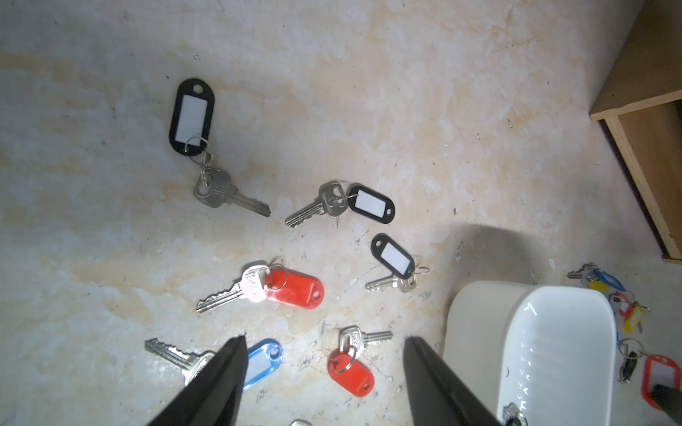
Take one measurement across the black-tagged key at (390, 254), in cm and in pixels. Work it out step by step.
Real size ~ 4.9 cm
Edges: (372, 239), (412, 273)
Size in pixels = sqrt((412 - 372)**2 + (273 - 239)**2) = 52 px
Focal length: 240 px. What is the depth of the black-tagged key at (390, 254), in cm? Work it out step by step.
Depth = focal length * real size / size in pixels = 240 * 4.9 / 52 = 22.6 cm
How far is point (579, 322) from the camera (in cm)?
24.4
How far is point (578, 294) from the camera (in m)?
0.212
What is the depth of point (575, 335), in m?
0.248
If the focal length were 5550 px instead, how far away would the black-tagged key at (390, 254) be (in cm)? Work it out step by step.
Depth = focal length * real size / size in pixels = 5550 * 4.9 / 52 = 523.0 cm
